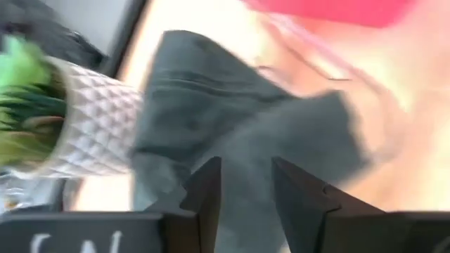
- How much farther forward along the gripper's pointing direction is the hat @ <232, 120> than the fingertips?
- 82 millimetres.
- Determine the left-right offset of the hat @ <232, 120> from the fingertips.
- Left 6 millimetres.
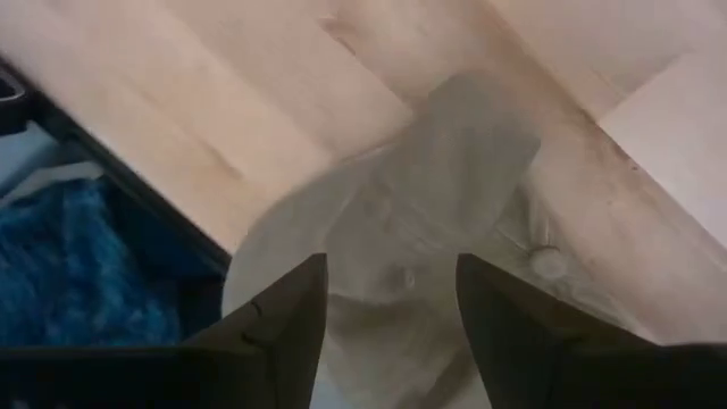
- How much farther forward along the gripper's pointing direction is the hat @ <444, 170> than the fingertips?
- 67 millimetres.
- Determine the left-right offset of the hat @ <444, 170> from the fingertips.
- Right 28 millimetres.
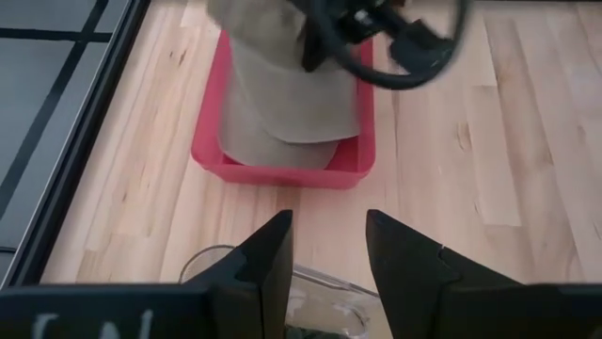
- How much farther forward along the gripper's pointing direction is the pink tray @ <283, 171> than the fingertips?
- 201 millimetres.
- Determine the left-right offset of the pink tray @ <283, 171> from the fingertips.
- Left 32 millimetres.
